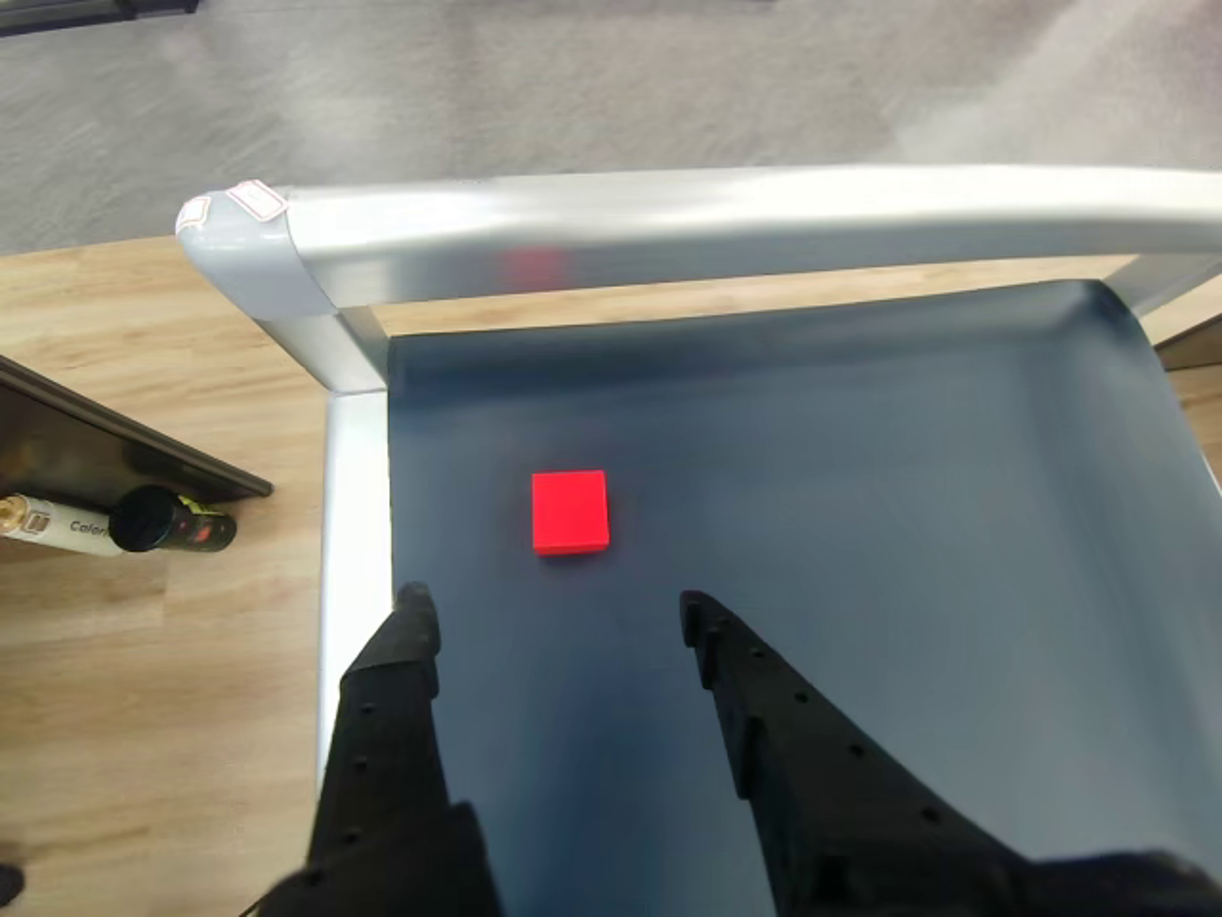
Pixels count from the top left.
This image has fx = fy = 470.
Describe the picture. A black gripper reaches over a dark, metal-framed surface holding a small red block, with wood-look flooring and two cylindrical containers off to the left.
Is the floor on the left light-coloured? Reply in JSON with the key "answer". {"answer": "yes"}
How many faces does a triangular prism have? Five faces
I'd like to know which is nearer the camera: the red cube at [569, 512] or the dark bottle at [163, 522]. The red cube
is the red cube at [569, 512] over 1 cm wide Yes
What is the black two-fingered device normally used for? It is used to grasp and move objects.
